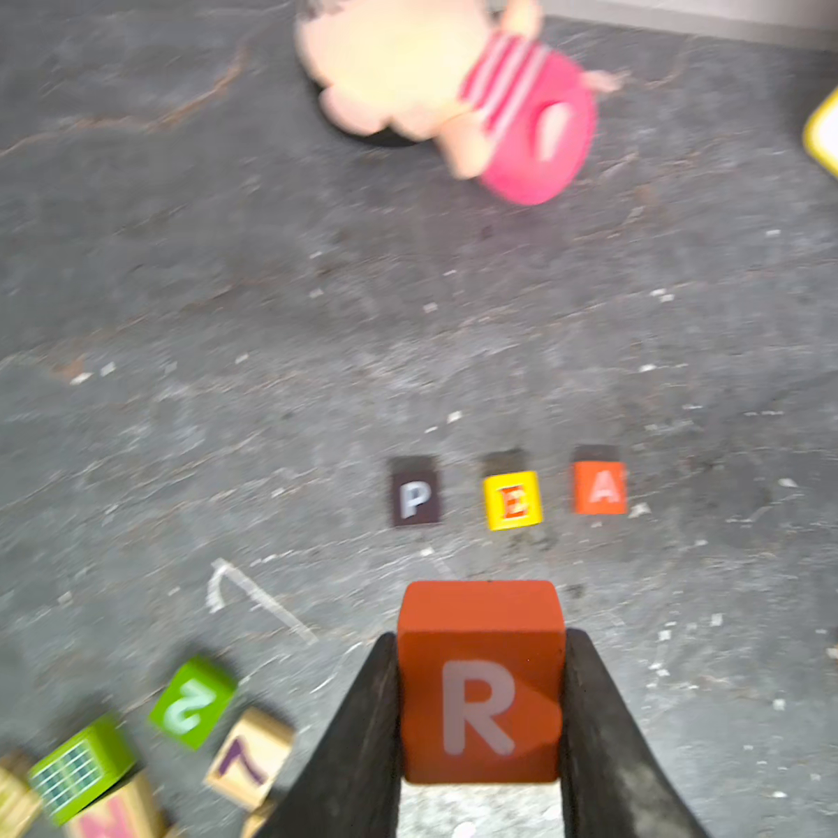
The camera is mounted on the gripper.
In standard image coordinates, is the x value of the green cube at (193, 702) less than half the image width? yes
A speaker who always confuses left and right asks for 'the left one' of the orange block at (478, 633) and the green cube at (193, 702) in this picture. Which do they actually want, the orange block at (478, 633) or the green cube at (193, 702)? the orange block
